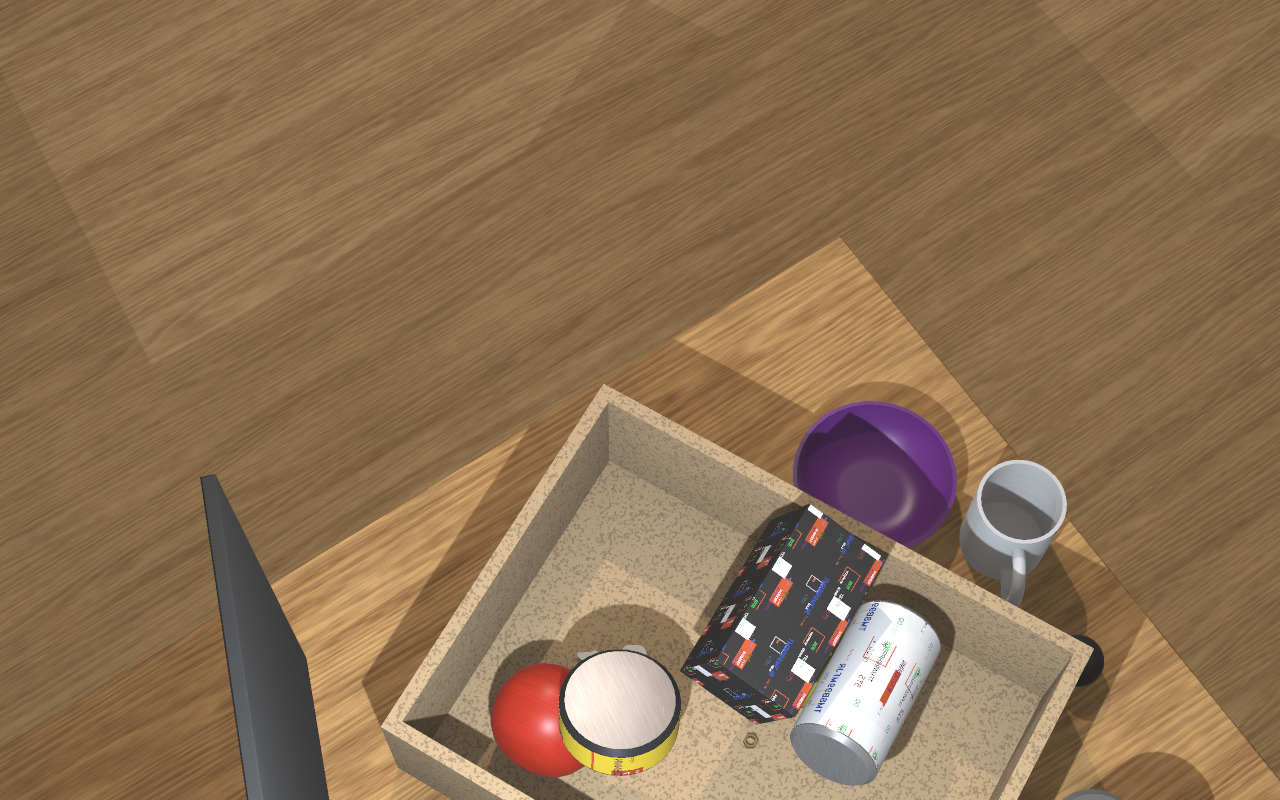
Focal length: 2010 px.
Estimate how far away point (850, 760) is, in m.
1.384
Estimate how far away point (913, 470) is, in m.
1.586
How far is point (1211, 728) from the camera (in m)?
1.512
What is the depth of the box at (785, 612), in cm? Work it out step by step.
Real size ≈ 14.7 cm
Edge pixels: (730, 705), (839, 525)
Size in the image = √((839 − 730)² + (705 − 525)²) = 210 px
Depth = focal length × real size ÷ size in the image = 2010 × 14.7 ÷ 210 = 140.7 cm
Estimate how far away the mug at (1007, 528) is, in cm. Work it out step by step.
Real size ≈ 9.8 cm
Edge pixels: (984, 575), (1040, 465)
Size in the image = √((1040 − 984)² + (575 − 465)²) = 123 px
Depth = focal length × real size ÷ size in the image = 2010 × 9.8 ÷ 123 = 160.1 cm
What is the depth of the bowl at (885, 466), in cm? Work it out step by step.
Real size ≈ 12.4 cm
Edge pixels: (811, 426), (952, 502)
Size in the image = √((952 − 811)² + (502 − 426)²) = 160 px
Depth = focal length × real size ÷ size in the image = 2010 × 12.4 ÷ 160 = 155.8 cm
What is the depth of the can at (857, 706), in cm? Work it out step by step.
Real size ≈ 13.3 cm
Edge pixels: (822, 775), (909, 608)
Size in the image = √((909 − 822)² + (775 − 608)²) = 188 px
Depth = focal length × real size ÷ size in the image = 2010 × 13.3 ÷ 188 = 142.2 cm
